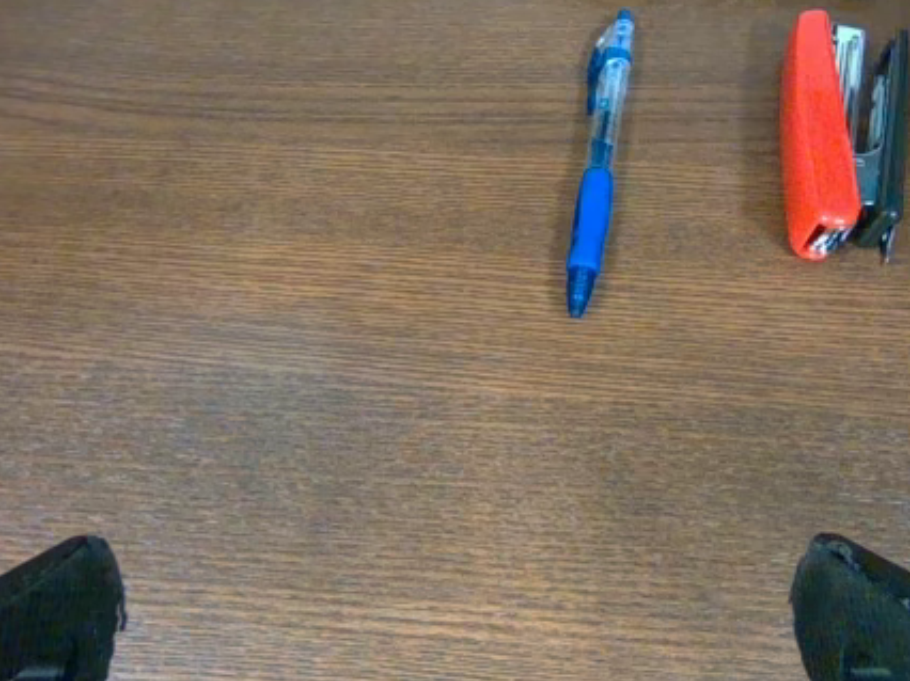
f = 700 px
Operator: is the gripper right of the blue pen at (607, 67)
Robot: No
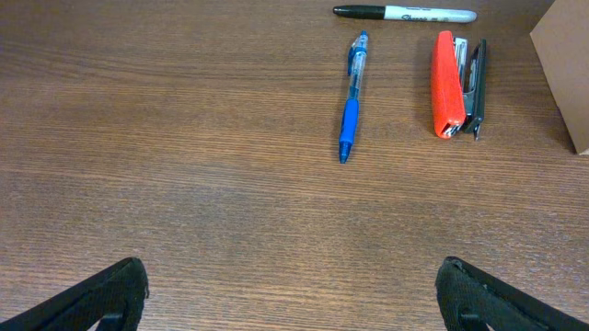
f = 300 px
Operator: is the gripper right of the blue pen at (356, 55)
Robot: No
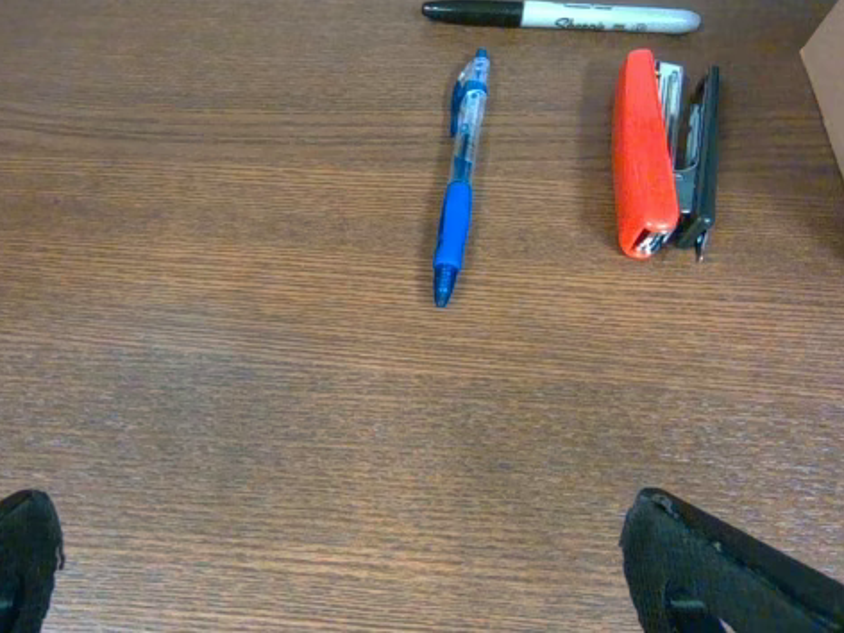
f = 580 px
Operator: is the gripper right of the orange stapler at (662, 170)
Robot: No
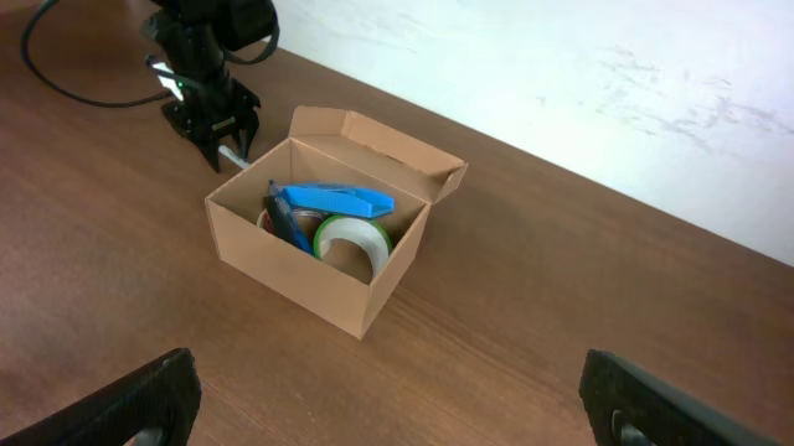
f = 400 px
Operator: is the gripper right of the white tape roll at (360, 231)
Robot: Yes
